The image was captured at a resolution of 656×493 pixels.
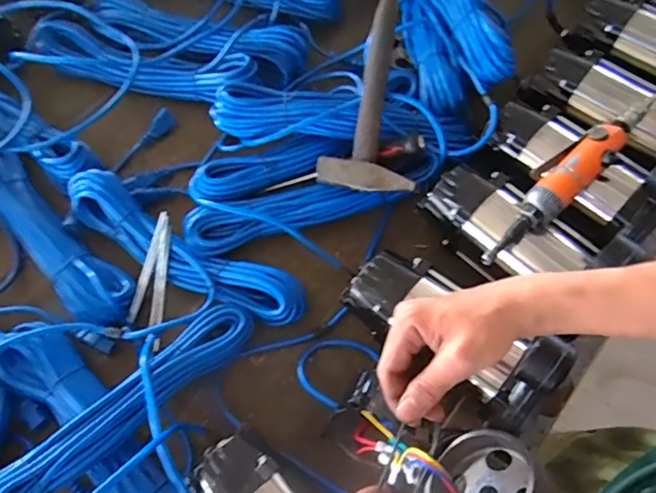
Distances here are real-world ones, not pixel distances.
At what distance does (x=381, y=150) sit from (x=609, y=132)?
264 mm

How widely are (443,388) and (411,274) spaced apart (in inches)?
9.00

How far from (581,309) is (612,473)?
0.220 meters

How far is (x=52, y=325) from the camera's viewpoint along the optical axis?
633 mm

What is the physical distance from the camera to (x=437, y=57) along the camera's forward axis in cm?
73.3

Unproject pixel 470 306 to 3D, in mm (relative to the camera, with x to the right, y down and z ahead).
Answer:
(104, 44, 370)

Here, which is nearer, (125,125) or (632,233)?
(632,233)

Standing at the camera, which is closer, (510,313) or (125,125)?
(510,313)

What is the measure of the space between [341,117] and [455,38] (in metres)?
0.192

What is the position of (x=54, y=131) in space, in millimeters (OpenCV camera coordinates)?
(-387, -162, 766)

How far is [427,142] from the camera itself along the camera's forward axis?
0.676 meters

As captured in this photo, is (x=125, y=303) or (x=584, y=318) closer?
(x=584, y=318)

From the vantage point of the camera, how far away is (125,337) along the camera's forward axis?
2.048ft

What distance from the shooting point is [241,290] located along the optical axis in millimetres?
631

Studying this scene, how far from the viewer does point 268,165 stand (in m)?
0.690

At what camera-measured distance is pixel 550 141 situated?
2.090 feet

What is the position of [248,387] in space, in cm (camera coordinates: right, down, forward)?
(-9.4, 16.9, 61.8)

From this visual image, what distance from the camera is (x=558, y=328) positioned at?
368mm

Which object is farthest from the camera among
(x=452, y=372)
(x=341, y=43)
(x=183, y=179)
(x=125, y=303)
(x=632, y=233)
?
(x=341, y=43)

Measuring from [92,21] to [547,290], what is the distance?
0.770 meters

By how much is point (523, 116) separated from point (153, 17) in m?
0.586

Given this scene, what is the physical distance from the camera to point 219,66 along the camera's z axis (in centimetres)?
78.9

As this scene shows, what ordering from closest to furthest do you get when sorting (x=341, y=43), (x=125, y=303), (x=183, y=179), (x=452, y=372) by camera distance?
(x=452, y=372) < (x=125, y=303) < (x=183, y=179) < (x=341, y=43)
